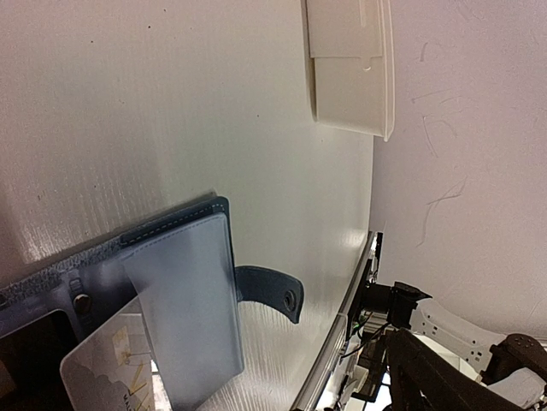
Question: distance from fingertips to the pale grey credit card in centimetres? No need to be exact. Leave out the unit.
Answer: 5

